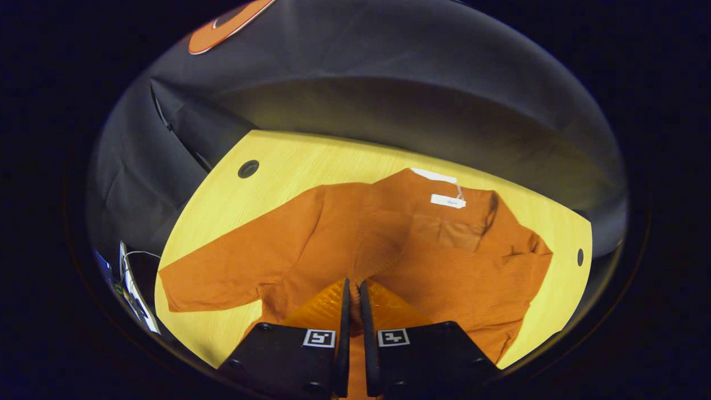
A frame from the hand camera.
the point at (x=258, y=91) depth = 23.6 cm.
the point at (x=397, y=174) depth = 28.0 cm.
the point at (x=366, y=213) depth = 25.6 cm.
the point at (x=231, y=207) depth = 29.1 cm.
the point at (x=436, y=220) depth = 24.8 cm.
